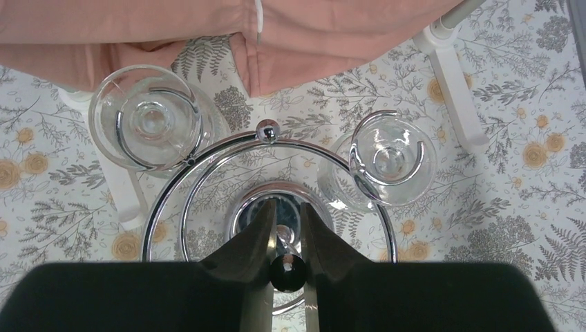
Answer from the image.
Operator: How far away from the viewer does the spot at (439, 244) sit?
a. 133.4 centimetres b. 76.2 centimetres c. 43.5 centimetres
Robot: c
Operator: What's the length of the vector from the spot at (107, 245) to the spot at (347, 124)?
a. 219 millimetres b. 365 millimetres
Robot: b
